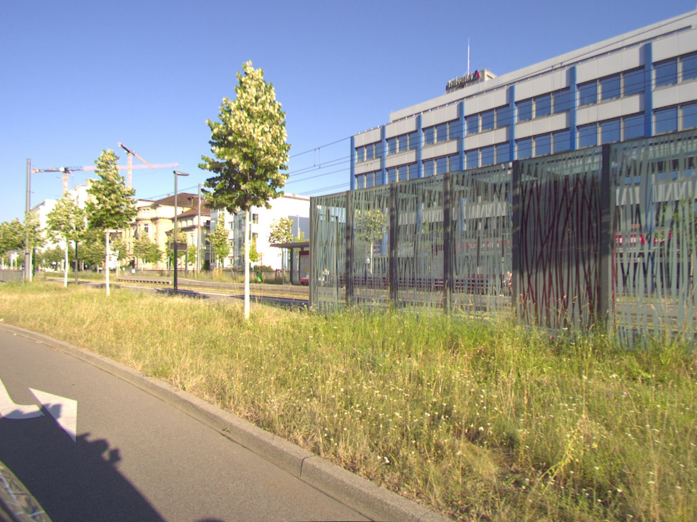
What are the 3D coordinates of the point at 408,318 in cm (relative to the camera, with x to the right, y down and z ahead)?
(92, 87, 675)

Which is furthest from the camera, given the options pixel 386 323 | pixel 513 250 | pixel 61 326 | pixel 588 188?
pixel 61 326

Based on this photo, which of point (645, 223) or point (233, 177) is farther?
point (233, 177)

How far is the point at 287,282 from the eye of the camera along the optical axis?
32.3 m

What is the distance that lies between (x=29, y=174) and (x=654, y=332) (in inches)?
1637

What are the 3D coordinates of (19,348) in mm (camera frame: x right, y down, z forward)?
(-6046, 1563, 7939)

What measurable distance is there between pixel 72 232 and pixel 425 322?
24.1 m

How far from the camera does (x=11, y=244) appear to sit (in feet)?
124

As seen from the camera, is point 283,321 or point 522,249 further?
point 283,321

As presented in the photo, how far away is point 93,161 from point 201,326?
10.6m

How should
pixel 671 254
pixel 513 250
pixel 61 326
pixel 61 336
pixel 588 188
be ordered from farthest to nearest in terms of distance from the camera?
pixel 61 326
pixel 61 336
pixel 513 250
pixel 588 188
pixel 671 254

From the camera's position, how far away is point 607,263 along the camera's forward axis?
572 cm

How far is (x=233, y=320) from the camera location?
963cm

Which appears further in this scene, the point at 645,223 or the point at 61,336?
the point at 61,336

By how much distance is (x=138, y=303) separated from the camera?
1451 cm

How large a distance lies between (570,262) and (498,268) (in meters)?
0.99

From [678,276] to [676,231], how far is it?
514 millimetres

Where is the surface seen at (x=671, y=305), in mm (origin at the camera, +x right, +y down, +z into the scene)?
(3741, 505, 5065)

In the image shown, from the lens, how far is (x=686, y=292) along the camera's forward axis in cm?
504

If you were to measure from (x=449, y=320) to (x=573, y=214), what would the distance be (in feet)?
7.28

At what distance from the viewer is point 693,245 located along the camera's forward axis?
493 centimetres

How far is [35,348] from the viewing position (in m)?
7.92

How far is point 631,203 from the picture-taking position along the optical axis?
17.7 feet
